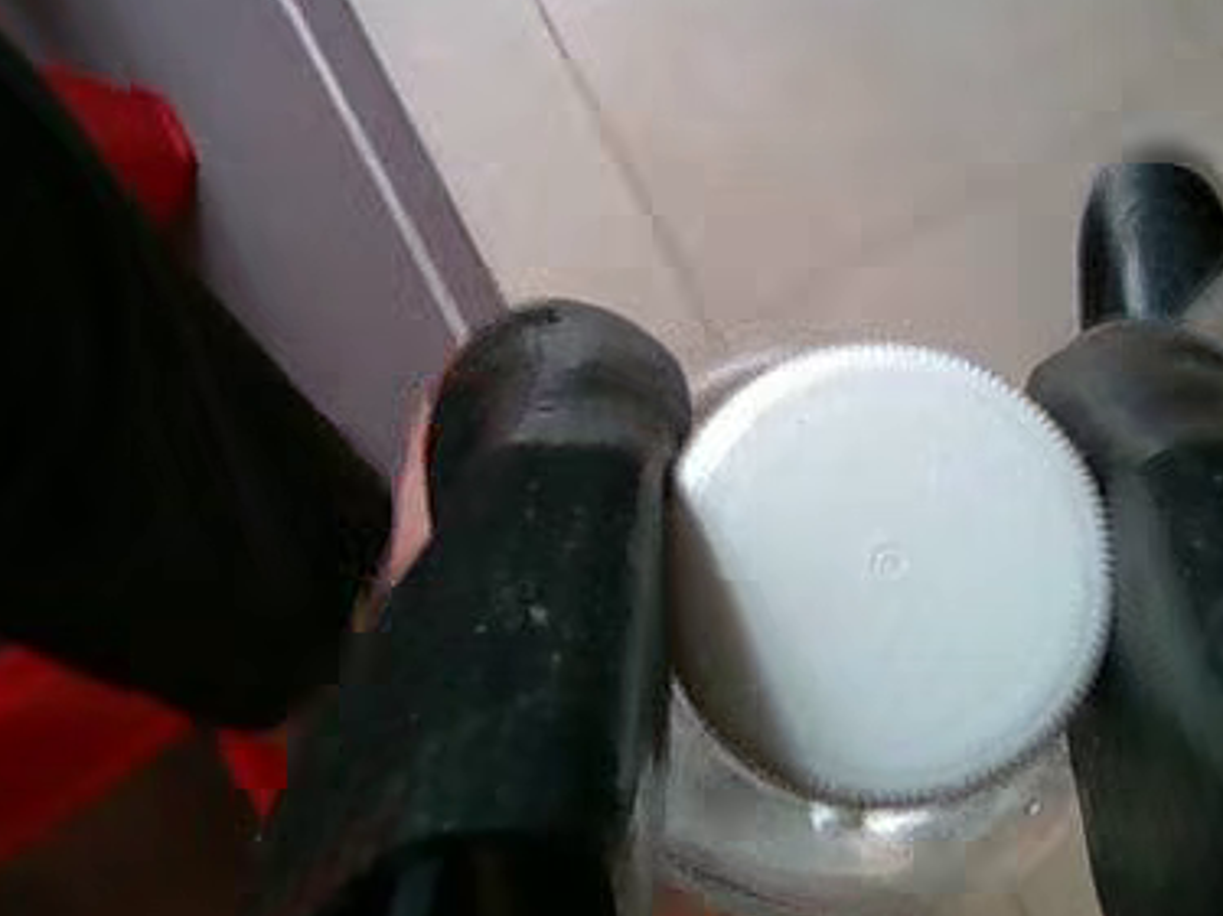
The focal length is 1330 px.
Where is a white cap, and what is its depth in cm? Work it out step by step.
Pixel: (891, 562)
Edge pixels: (890, 347), (890, 803)
Apparent size = 803 - 347 = 456 px
Physical size ~ 2.7 cm
Depth = focal length * physical size / apparent size = 1330 * 2.7 / 456 = 7.9 cm
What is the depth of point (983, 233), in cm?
67.2
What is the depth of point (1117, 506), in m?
0.078
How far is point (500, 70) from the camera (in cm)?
71.1
